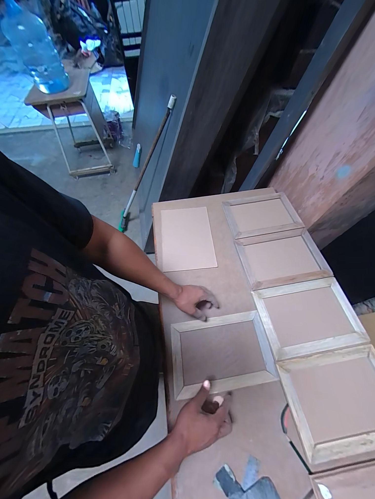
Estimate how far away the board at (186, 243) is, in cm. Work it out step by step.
Edges: (189, 208), (189, 270)
Physical size: about 25.8 cm
Size in pixels = 270 - 208 = 62 px
Focal length: about 180 px
Depth = focal length * physical size / size in pixels = 180 * 25.8 / 62 = 74.9 cm
